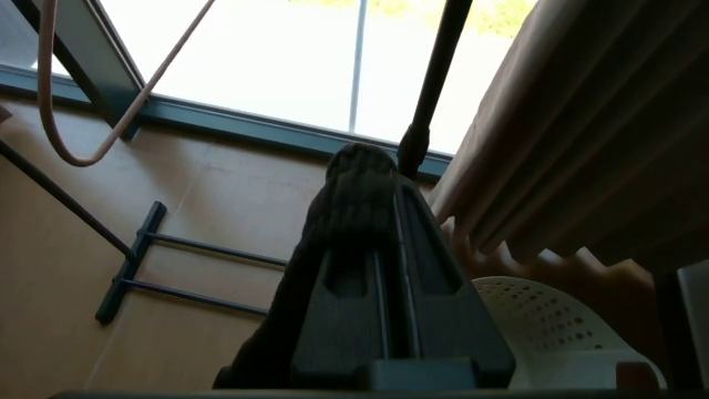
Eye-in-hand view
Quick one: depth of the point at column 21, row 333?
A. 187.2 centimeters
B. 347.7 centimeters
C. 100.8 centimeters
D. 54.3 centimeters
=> C
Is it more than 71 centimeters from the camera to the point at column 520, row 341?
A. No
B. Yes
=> B
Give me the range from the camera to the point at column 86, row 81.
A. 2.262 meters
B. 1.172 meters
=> B
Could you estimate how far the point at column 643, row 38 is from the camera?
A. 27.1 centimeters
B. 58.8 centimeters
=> B
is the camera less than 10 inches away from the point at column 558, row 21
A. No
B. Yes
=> A
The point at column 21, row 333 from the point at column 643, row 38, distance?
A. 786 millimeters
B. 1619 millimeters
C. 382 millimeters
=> B
